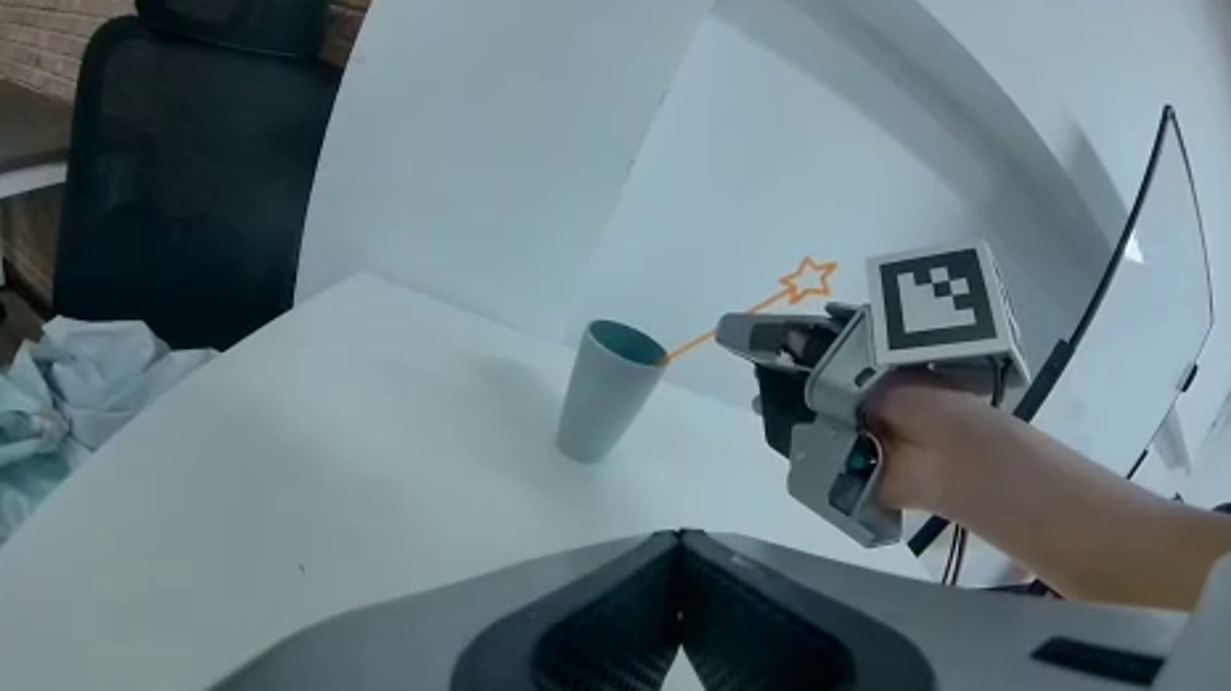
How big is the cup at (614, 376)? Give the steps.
True size ≈ 13.4 cm
Edges: (587, 461), (632, 325)
Size in pixels = sqrt((632 - 587)^2 + (461 - 325)^2) = 143 px
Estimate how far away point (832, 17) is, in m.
0.57
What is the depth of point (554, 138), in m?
0.45
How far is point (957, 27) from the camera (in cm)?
46.1
